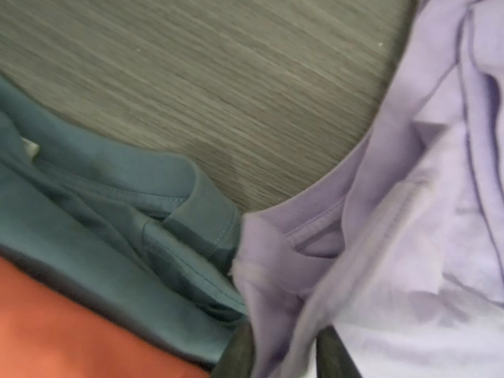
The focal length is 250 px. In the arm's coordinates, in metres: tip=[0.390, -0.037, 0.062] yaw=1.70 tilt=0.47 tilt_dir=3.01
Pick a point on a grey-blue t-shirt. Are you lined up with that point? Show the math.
Grey-blue t-shirt: pixel (69, 196)
Where the gripper would land: (268, 289)
Gap right in the image ≈ -0.093 m
Gap up in the image ≈ 0.049 m
Image right, in the arm's axes = (cos(yaw), sin(yaw)) = (cos(1.70), sin(1.70)) = (-0.129, 0.992)
Image up, in the arm's axes = (-sin(yaw), cos(yaw)) = (-0.992, -0.129)
Move = gap right × image right + gap up × image up = -0.093 × (-0.129, 0.992) + 0.049 × (-0.992, -0.129) = (-0.037, -0.099) m
Goal = tip + move = (0.390, -0.037) + (-0.037, -0.099) = (0.353, -0.136) m
Length of the move = √((-0.037)² + (-0.099)²) = 0.106 m
Lined up (within 0.02 m)? 0.106 ≥ 0.02, so no
